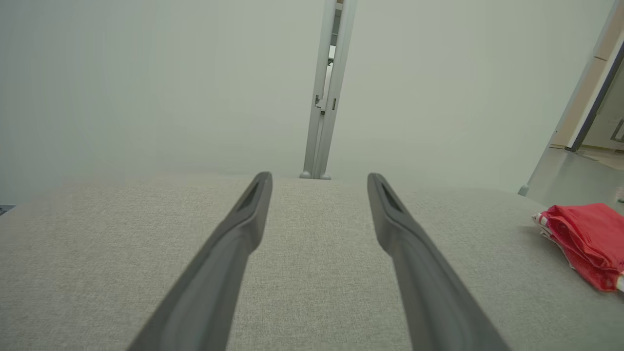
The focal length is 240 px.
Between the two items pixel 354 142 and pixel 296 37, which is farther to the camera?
pixel 354 142

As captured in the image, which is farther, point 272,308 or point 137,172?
point 137,172

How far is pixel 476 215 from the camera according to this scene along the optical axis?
1.493 feet

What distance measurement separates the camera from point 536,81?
0.84 meters

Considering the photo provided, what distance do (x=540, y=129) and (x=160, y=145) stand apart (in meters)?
1.41

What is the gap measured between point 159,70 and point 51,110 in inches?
13.02

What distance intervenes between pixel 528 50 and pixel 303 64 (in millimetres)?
778

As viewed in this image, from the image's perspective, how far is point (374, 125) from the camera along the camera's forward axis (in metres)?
0.81

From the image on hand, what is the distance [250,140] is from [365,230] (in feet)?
1.73

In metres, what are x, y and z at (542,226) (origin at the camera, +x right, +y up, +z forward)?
(0.410, -0.106, 0.408)

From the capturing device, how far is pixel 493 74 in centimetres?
79.9

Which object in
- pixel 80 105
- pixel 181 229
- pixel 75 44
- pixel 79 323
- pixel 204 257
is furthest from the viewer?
pixel 80 105

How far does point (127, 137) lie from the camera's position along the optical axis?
70.1 cm

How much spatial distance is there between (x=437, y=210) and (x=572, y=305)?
214 mm

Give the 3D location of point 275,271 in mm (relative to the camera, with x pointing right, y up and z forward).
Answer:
(-42, -119, 270)

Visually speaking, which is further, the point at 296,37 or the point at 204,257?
the point at 296,37

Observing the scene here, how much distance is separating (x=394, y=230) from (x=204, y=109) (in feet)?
2.44

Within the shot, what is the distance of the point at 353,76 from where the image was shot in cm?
72.9

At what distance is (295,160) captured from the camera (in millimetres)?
822

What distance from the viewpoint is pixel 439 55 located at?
0.74 metres

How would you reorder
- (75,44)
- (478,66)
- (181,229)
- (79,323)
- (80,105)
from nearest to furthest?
1. (79,323)
2. (181,229)
3. (75,44)
4. (80,105)
5. (478,66)

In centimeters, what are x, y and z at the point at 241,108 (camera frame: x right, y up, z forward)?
(-21.4, 17.7, 72.4)

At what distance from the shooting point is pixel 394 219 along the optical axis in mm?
82
